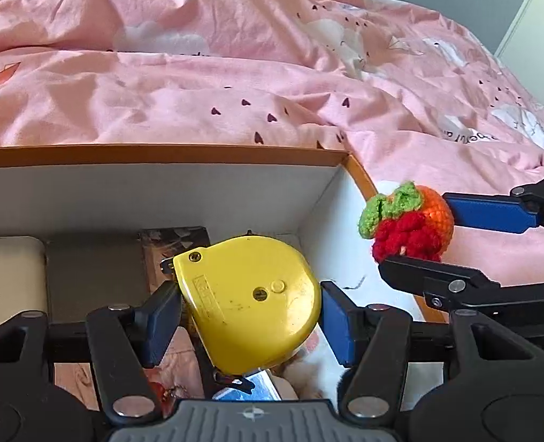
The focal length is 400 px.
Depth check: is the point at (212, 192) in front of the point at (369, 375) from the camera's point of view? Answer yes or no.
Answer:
No
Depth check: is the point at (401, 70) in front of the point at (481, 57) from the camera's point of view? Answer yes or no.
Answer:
Yes
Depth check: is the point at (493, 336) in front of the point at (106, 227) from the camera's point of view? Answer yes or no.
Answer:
Yes
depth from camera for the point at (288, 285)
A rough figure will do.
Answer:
Roughly 0.14m
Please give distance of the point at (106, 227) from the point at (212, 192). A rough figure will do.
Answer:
Roughly 0.09m
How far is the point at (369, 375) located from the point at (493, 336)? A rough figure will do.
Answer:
Roughly 0.04m
